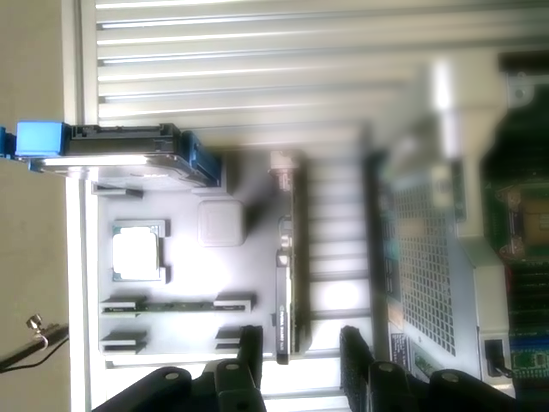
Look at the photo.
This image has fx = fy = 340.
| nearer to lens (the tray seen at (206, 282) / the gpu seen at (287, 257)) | the gpu |
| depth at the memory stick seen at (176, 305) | 33.5cm |
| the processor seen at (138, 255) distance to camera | 33.2cm |
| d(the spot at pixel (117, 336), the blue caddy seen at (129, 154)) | 21.7cm |
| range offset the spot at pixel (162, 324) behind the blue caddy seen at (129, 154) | 14.1cm |
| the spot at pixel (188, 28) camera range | 36.6cm |
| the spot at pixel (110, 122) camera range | 36.3cm |
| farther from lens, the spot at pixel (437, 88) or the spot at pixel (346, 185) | the spot at pixel (346, 185) |
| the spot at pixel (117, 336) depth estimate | 33.3cm |
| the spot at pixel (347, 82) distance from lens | 36.1cm |
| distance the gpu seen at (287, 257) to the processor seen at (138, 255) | 15.6cm |
